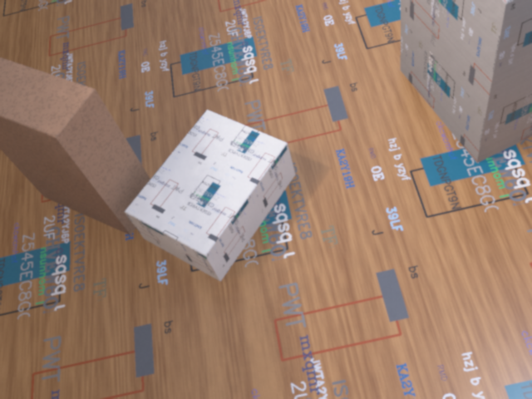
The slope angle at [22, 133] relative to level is 90°.
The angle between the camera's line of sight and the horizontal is 57°.
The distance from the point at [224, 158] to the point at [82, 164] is 4.9 in.
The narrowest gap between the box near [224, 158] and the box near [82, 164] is 0.6 in.
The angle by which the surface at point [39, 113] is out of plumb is 90°.
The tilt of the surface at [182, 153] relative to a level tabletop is 0°.
